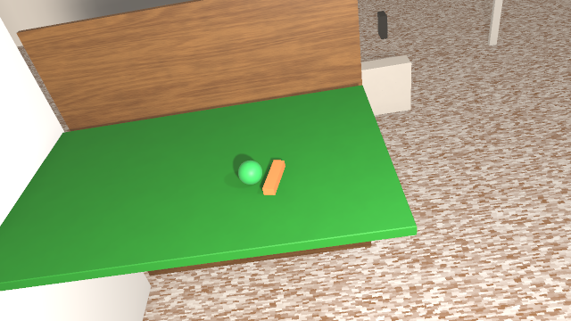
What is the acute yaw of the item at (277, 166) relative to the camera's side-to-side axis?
about 77°

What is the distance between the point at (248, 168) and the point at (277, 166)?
about 9 centimetres

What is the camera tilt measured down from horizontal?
about 37°

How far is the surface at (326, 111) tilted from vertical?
about 90°

